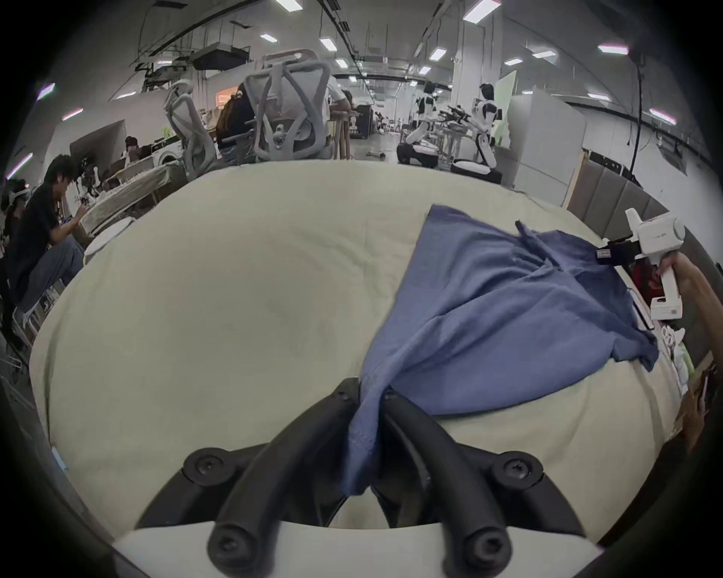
estimated depth of the shirt at (x=508, y=292) ... 8.1 inches.
depth at the spot at pixel (x=453, y=239) ... 12.3 inches.
viewer distance to the spot at pixel (x=213, y=167) ... 42.9 inches.
